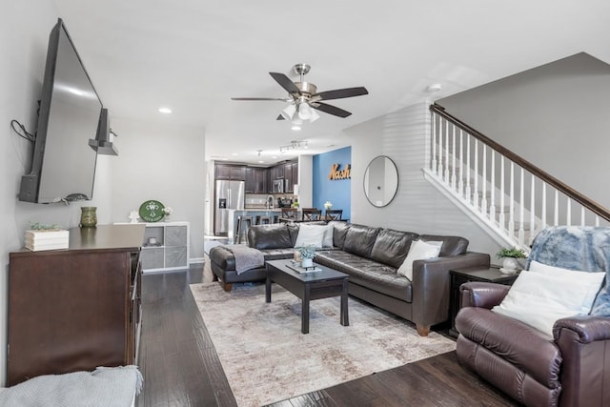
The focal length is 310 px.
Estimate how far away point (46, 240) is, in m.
1.494
